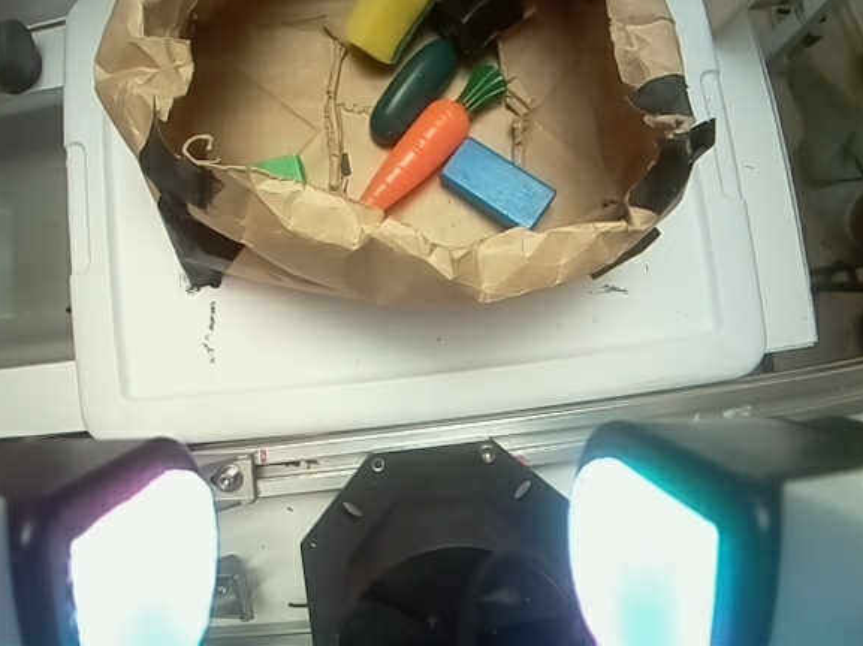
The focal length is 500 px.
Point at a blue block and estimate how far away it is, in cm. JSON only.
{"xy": [488, 181], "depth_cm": 28.2}
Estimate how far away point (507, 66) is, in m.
0.301
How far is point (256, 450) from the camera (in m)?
0.288
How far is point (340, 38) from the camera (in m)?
0.307
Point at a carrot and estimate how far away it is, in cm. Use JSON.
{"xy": [438, 130], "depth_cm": 28.1}
